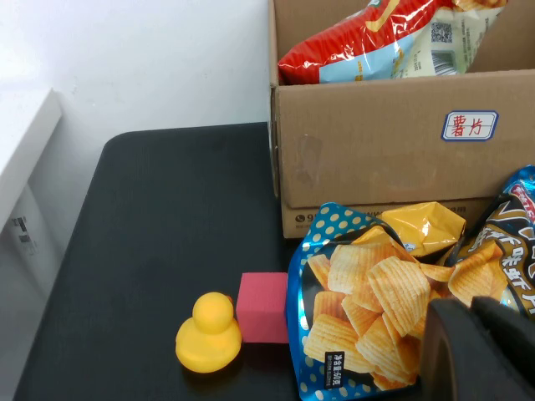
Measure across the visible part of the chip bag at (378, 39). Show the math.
Actual span ≈ 18.8 cm
Opposite edges: (296, 45), (485, 32)
Span in the image = sqrt((485 - 296)^2 + (45 - 32)^2) = 189 px
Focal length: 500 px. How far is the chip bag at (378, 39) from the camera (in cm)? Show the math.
Depth = focal length * actual span / span in the image = 500 * 18.8 / 189 = 49.7 cm
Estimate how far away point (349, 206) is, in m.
0.465
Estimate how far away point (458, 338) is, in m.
0.091
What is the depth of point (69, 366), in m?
0.399
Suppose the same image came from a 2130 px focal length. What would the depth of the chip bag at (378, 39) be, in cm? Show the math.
Depth = focal length * actual span / span in the image = 2130 * 18.8 / 189 = 211.9 cm
